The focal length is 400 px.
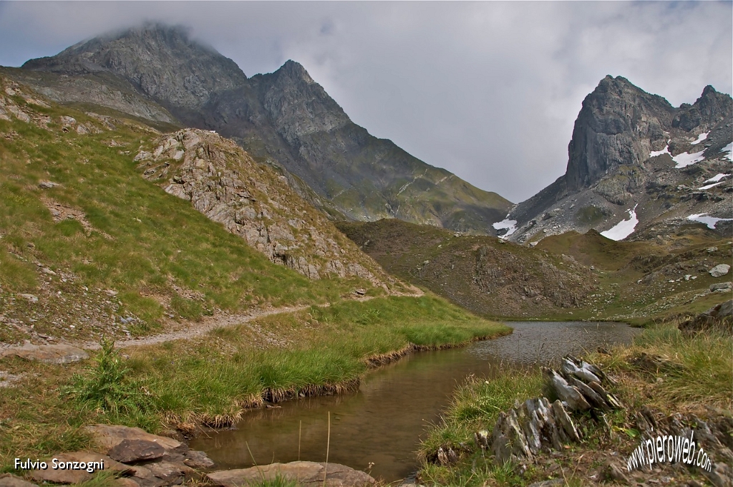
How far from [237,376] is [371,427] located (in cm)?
543

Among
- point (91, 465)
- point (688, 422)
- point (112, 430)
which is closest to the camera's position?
point (688, 422)

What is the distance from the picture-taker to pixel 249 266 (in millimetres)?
31938

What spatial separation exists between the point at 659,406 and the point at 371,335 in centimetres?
2199

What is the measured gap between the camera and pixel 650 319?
56250mm

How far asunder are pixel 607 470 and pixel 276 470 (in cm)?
645

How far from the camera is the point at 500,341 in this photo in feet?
139

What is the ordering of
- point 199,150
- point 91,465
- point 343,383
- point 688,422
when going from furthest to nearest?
1. point 199,150
2. point 343,383
3. point 91,465
4. point 688,422

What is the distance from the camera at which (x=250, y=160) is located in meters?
47.8

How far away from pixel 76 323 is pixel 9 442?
917 centimetres

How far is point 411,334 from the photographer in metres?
34.4

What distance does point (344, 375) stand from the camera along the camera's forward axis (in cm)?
1917

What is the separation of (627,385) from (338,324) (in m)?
24.8

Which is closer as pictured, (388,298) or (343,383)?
(343,383)

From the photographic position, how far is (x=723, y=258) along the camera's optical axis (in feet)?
247

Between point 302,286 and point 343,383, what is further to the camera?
point 302,286

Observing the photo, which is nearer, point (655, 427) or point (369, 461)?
point (655, 427)

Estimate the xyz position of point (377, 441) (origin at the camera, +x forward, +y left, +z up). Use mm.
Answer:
(12484, -345, -6147)

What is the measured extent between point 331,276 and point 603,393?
32.9 meters

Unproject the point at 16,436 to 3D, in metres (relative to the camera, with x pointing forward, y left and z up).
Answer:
(8.03, 6.99, -3.85)

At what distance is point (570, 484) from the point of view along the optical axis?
6.19 m

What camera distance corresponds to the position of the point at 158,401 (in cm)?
1198

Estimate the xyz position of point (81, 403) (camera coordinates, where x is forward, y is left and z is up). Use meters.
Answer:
(10.45, 7.40, -4.16)
